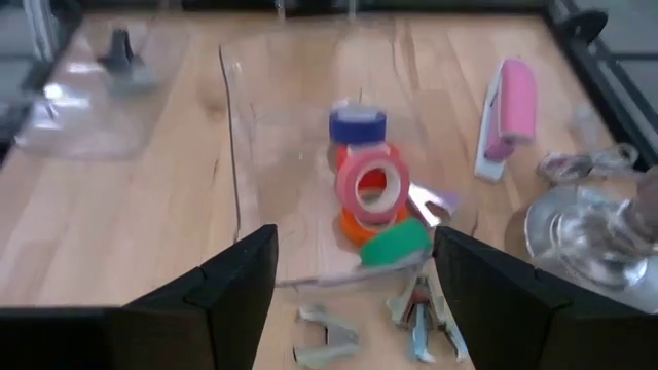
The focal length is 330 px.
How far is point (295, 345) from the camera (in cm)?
27.9
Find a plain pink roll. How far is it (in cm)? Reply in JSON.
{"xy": [375, 212], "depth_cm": 29.2}
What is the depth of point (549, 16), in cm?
51.0
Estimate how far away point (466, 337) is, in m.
0.087
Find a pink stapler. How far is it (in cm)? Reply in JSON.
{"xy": [510, 103], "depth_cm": 34.1}
